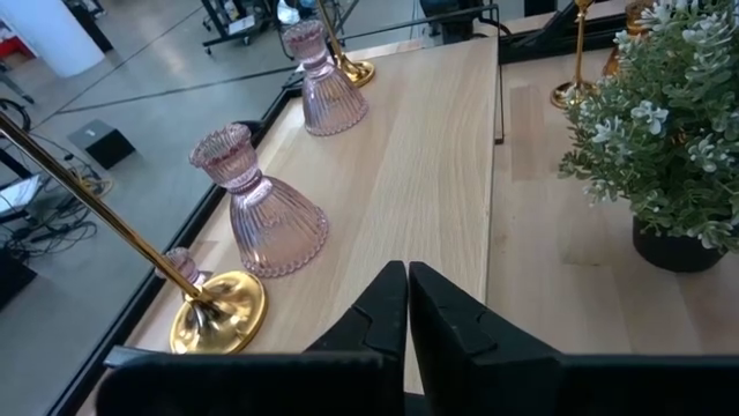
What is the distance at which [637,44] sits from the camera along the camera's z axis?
256 millimetres

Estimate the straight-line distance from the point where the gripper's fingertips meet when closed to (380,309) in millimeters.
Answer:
36

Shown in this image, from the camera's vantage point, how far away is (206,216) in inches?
23.17

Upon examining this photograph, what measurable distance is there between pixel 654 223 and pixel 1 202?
3.938 metres

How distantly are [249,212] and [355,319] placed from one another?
7.50 inches

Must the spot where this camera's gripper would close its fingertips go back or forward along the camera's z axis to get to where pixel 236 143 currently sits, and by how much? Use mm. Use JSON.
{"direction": "forward", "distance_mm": 108}

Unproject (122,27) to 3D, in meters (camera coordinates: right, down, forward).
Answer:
(-3.342, -2.465, 4.946)

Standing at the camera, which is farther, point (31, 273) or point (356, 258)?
point (31, 273)

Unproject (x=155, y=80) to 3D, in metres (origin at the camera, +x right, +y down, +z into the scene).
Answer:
(-2.384, -1.437, 4.062)

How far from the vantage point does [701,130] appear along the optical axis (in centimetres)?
21.9

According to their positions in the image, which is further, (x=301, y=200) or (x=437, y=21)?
(x=437, y=21)

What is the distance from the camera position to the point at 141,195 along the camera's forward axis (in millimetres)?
2559

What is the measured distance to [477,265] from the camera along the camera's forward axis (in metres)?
0.220

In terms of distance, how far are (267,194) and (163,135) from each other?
3409mm

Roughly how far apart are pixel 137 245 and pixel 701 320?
405 mm

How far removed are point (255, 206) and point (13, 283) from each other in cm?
284.1

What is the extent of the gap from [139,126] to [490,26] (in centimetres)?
364.9

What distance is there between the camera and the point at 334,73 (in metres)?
0.358

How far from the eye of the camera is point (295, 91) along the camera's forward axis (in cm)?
80.4

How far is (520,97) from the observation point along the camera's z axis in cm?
57.7

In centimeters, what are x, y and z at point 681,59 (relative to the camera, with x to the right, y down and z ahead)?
(18.2, -8.9, 21.8)

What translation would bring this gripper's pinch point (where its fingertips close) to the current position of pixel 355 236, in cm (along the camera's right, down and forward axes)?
(-2.3, -0.2, 15.6)

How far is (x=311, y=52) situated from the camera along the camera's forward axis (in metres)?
0.336

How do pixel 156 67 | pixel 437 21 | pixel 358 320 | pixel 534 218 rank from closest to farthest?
pixel 358 320 → pixel 534 218 → pixel 437 21 → pixel 156 67

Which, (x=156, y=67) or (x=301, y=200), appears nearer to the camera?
(x=301, y=200)

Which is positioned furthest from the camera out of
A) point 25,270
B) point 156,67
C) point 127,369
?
point 156,67

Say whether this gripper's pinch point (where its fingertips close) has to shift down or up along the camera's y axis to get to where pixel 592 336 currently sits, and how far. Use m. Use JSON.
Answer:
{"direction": "down", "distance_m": 0.086}
